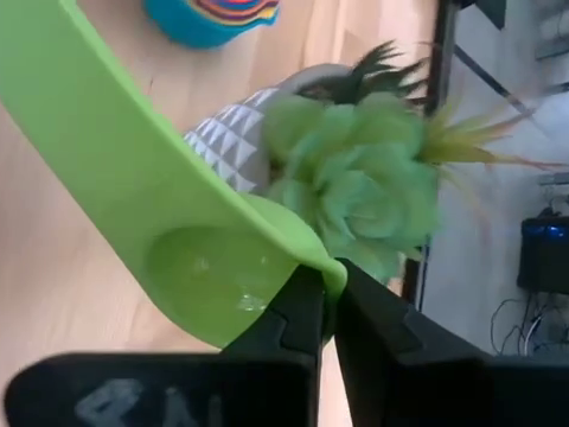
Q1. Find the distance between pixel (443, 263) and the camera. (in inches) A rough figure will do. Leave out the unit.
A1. 79

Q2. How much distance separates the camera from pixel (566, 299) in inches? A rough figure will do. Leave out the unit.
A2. 104

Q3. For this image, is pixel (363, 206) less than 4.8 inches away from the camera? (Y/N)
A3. N

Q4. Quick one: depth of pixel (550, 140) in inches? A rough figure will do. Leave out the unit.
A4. 117

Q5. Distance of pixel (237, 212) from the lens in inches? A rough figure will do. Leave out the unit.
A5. 3

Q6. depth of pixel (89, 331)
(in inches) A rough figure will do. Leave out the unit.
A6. 10

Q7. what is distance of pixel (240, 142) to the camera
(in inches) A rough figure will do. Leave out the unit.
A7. 8

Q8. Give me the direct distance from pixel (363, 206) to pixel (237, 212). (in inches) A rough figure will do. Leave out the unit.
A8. 4

